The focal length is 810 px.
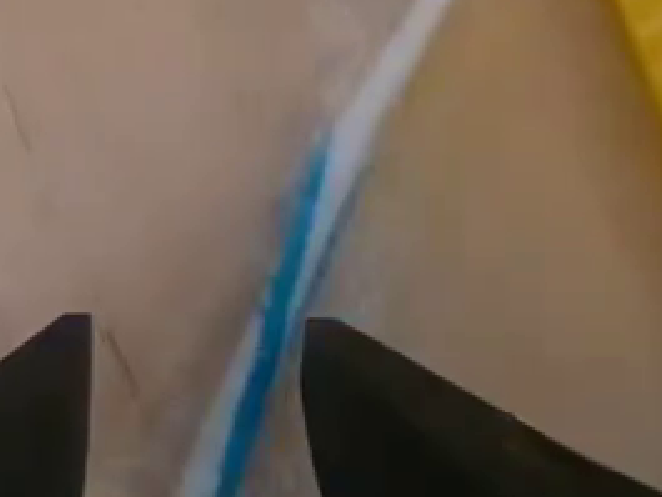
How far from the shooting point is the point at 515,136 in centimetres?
13.7

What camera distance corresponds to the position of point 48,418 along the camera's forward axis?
0.07 m

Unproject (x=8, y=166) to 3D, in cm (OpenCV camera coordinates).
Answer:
(-5.0, -1.3, 11.9)

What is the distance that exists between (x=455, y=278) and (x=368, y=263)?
0.01m

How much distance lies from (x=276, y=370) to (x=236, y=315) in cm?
1.0

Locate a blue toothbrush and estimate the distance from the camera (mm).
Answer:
[348, 151], 130 mm

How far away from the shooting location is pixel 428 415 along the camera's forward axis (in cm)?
8.2

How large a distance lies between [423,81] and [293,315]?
43 millimetres

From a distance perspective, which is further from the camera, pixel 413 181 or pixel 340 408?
pixel 413 181

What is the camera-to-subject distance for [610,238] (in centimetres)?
13.9

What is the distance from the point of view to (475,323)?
0.436 ft

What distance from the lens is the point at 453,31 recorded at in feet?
0.45

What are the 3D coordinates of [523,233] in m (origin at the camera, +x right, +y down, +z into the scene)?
(0.029, -0.003, 0.136)

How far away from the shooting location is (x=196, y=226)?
4.91 inches

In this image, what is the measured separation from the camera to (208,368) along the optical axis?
4.87 inches

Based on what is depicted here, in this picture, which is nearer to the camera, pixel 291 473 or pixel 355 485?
pixel 355 485

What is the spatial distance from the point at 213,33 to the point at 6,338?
0.06m

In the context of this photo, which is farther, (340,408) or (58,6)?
(58,6)
